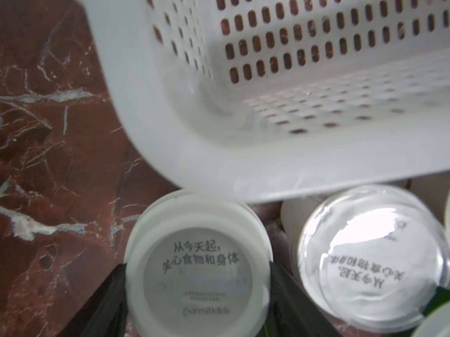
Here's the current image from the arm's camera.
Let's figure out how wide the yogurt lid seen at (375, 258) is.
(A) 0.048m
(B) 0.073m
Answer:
B
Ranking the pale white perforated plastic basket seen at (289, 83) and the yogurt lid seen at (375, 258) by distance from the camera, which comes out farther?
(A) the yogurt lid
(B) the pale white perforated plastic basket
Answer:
B
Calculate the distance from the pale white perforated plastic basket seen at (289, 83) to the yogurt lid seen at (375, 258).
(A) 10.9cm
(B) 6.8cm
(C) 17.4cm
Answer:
A
